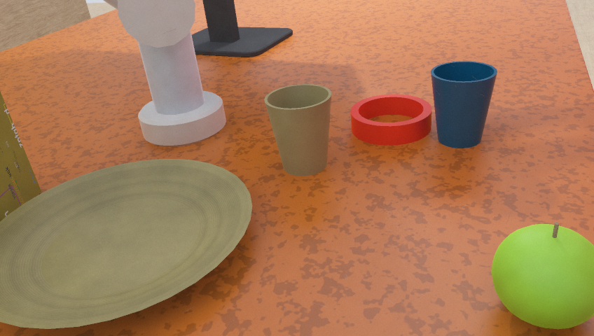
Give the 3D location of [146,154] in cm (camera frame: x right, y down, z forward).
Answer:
(-18.4, -1.7, 61.4)

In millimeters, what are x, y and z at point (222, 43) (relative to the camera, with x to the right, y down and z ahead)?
(-147, -244, 991)

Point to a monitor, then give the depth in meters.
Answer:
(229, 35), 0.984 meters

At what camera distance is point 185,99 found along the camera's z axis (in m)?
0.617

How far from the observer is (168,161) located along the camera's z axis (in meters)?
0.543

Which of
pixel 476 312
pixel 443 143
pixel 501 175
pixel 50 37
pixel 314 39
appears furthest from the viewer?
pixel 50 37

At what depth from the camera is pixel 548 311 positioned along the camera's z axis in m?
0.300

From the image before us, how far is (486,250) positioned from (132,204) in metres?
0.335

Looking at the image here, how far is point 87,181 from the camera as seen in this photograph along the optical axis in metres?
0.528

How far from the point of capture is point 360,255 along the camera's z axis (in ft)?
1.344

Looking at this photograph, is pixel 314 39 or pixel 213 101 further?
pixel 314 39

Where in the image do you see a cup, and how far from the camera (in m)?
[461, 101], 0.514 m

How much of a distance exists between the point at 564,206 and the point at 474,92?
14.0 cm

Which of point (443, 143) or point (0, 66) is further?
point (0, 66)

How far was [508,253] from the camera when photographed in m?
0.318

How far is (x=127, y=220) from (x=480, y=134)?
1.229ft

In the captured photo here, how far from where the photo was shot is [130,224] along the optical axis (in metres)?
0.476

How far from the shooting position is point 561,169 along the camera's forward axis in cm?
49.0

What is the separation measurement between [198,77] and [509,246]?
0.435 meters
